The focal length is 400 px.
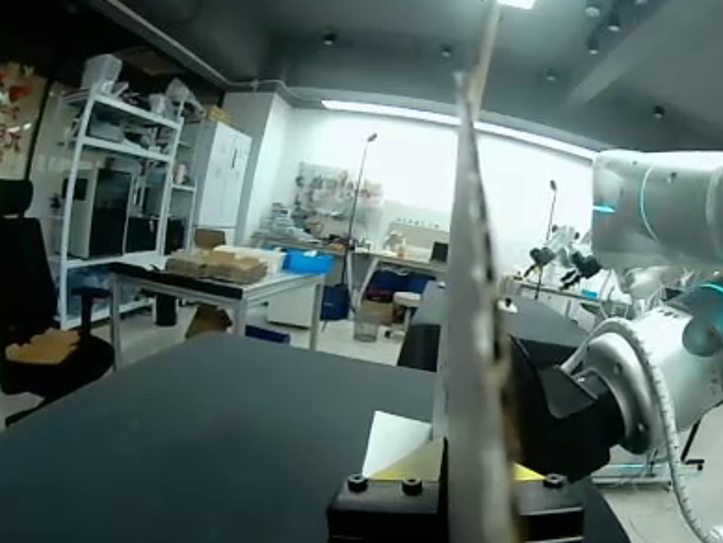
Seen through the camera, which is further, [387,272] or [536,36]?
[387,272]

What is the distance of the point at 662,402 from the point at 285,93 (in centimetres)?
522.4

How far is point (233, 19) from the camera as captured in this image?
340.7 centimetres

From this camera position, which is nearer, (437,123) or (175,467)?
(175,467)

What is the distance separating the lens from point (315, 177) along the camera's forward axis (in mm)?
5068

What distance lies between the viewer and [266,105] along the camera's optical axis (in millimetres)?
4465

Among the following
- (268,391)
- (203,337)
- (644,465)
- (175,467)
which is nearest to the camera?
(175,467)

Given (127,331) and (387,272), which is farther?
(387,272)

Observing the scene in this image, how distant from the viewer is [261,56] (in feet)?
13.999

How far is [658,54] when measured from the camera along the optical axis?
2.590 meters

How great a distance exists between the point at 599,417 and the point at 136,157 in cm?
363.8

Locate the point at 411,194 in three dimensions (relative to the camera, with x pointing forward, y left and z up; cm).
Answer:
(488.0, -61.3, 98.2)

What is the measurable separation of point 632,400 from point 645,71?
4.557 meters

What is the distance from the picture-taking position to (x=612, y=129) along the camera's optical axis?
3.990 meters

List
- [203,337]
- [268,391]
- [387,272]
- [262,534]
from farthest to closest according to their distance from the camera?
[387,272], [203,337], [268,391], [262,534]

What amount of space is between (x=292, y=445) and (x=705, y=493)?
7.163ft

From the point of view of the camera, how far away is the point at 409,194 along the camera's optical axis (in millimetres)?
4885

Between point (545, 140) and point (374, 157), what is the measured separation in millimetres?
2229

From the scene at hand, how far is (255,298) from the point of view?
1.464 m

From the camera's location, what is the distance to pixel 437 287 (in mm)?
2126

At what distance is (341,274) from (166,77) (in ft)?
11.413

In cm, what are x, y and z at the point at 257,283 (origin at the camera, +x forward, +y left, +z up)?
(153.4, 42.1, -4.2)

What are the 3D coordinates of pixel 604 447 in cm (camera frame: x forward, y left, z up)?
(20.4, -15.8, -11.8)
